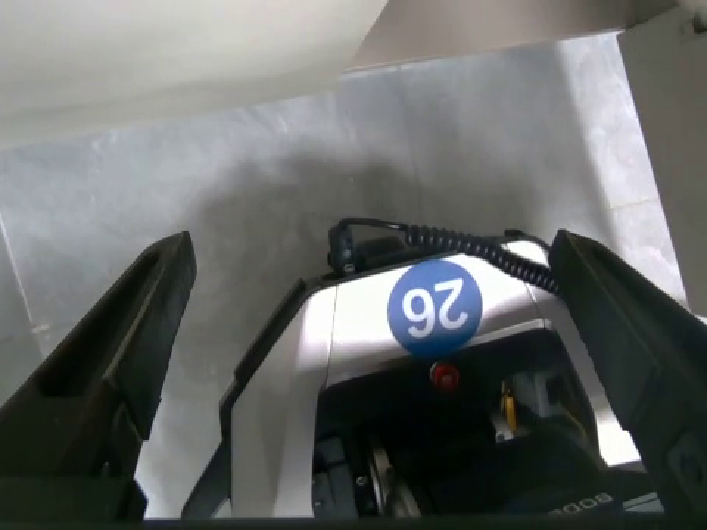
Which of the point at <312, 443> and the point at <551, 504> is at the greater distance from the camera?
point at <312, 443>
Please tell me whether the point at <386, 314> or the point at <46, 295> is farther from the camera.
point at <46, 295>
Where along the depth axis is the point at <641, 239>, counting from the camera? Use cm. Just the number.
79
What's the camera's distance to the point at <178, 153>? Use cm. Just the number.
62
